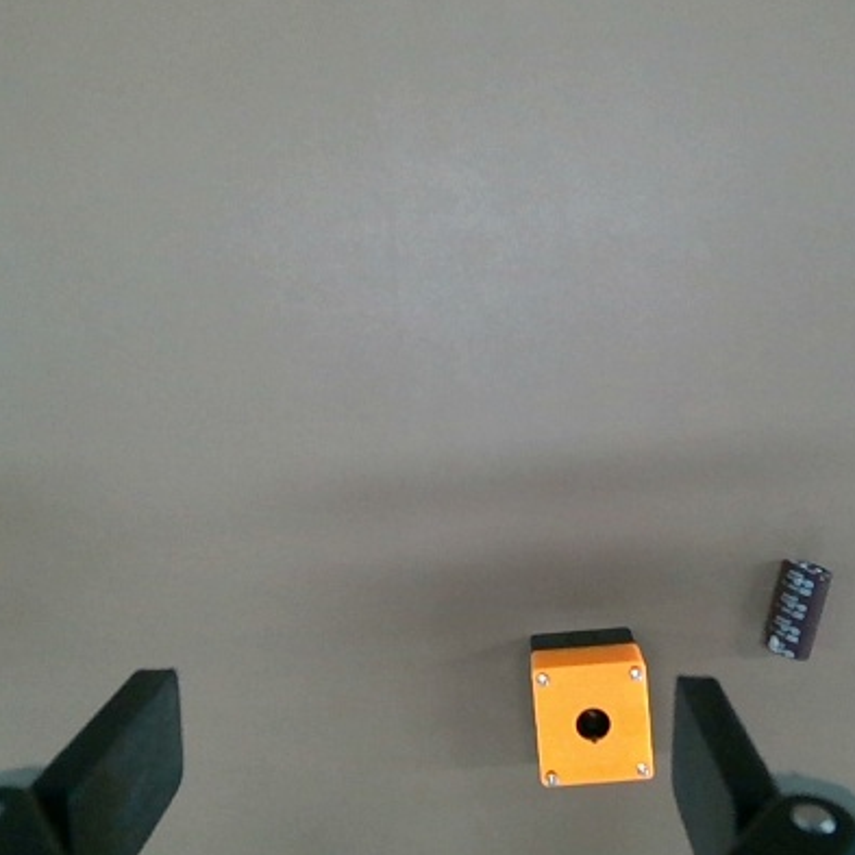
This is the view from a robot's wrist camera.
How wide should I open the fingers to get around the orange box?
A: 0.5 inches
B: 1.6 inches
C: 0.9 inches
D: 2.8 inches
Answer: D
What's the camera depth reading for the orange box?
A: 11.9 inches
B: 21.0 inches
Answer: B
